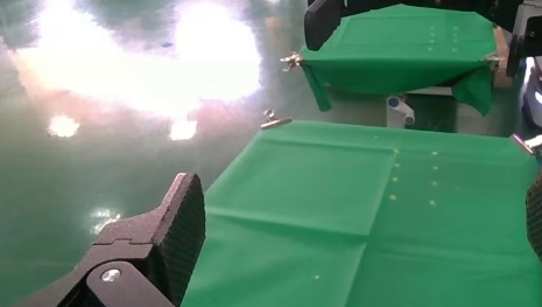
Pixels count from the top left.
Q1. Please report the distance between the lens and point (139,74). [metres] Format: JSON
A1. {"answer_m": 3.381}

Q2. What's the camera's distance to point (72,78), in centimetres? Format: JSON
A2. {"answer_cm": 338.0}

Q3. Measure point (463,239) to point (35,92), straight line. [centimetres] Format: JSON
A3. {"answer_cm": 303.1}

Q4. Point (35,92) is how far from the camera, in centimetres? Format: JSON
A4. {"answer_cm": 323.9}

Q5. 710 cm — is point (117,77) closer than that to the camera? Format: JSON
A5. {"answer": true}

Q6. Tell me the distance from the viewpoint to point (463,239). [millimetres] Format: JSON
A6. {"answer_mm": 792}

